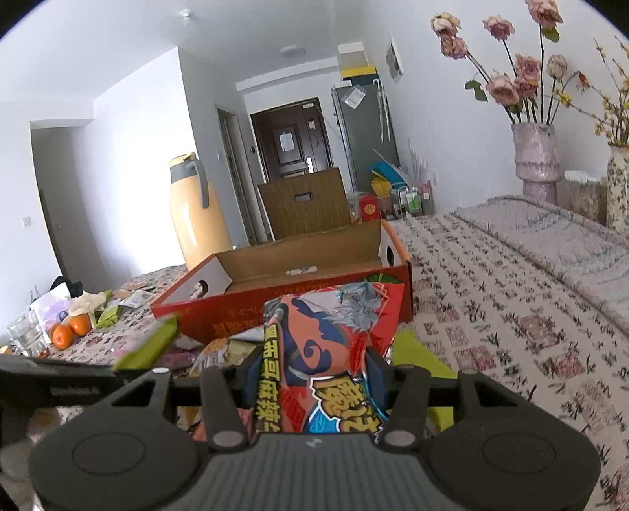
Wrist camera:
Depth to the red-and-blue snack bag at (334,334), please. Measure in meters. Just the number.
0.13
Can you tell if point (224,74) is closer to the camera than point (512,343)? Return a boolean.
False
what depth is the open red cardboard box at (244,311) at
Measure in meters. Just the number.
0.33
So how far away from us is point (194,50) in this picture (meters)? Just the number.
2.32
